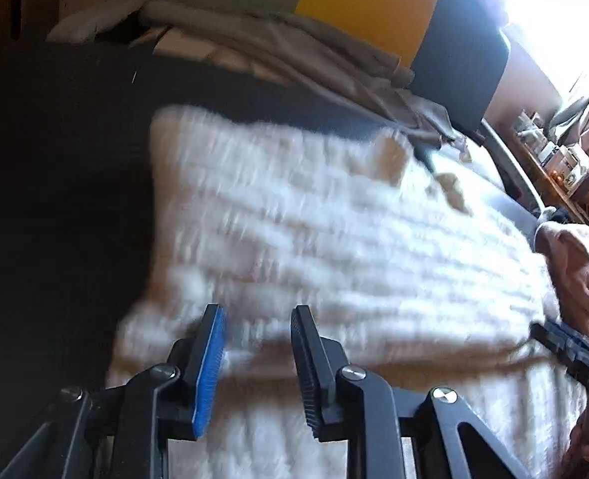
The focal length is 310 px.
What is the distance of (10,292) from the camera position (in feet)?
0.331

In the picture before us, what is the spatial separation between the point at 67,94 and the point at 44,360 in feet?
0.751

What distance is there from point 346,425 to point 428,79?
1.007 meters

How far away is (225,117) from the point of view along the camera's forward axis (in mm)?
253

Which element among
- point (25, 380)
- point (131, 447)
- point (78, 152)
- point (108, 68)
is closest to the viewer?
point (131, 447)

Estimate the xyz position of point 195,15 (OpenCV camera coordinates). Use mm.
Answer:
(-211, -511, 538)

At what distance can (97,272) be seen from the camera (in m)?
0.131

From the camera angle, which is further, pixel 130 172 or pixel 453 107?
pixel 453 107

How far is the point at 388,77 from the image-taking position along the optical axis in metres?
0.733

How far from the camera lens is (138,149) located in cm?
19.1

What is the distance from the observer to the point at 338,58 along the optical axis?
0.651 metres

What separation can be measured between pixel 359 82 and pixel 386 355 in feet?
2.218

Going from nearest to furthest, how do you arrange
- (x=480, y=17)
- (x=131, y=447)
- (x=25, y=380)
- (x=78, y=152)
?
(x=131, y=447), (x=25, y=380), (x=78, y=152), (x=480, y=17)

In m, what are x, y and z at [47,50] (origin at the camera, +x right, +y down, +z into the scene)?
(-0.289, -0.229, 0.225)

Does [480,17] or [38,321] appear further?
[480,17]

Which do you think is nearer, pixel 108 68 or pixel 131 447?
pixel 131 447

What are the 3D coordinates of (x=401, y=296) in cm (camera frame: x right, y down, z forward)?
(6.2, 3.3, 16.9)

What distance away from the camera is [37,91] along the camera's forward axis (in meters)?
0.182

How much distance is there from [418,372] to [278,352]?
89 millimetres

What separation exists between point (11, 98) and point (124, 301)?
23.5cm

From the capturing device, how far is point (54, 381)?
0.302ft

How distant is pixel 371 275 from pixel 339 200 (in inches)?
2.24

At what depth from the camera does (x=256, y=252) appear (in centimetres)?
14.6
